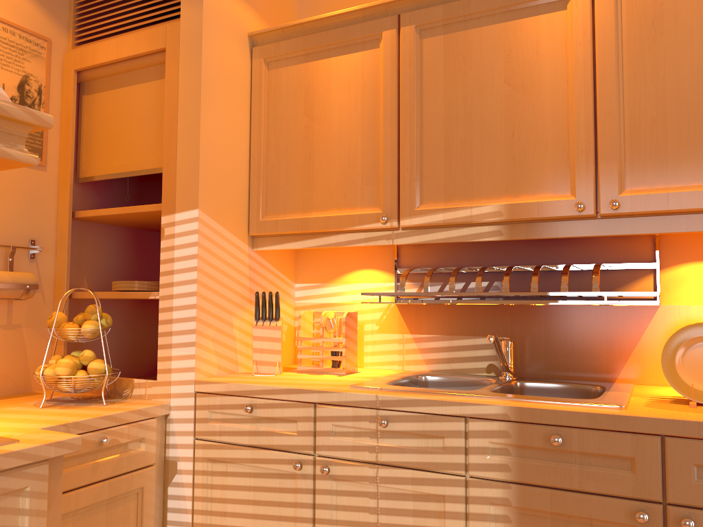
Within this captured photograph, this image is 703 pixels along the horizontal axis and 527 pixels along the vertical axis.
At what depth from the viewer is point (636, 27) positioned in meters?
1.69

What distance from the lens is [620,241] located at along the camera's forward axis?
197 cm

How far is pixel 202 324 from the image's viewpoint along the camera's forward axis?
6.60ft

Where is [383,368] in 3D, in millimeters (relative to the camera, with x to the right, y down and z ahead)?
(122, 399, 2320)

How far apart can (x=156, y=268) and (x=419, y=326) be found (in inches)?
50.1

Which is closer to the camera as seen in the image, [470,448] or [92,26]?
[470,448]

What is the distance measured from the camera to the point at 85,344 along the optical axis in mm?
2430

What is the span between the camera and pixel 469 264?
2193mm

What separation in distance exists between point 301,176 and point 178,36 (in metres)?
0.63

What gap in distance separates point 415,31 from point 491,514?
1470 millimetres

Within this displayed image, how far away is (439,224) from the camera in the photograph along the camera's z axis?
1.91 meters

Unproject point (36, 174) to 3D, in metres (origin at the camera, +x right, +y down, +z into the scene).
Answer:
(-1.17, -0.33, 2.26)

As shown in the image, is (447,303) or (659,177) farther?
(447,303)

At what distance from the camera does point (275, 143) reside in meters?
2.22

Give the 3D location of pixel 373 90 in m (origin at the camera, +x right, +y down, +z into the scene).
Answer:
(0.07, -0.58, 2.05)

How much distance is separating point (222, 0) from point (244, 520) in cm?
174

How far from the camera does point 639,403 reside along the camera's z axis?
5.11 ft

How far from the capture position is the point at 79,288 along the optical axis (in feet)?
6.61

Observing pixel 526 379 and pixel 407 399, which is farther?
pixel 526 379

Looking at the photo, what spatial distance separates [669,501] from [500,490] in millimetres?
372

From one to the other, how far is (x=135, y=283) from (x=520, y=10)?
1.59 m

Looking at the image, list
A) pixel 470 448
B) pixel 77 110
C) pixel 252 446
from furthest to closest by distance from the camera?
pixel 77 110
pixel 252 446
pixel 470 448

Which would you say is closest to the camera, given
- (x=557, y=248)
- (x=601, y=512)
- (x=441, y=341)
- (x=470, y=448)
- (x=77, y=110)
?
(x=601, y=512)
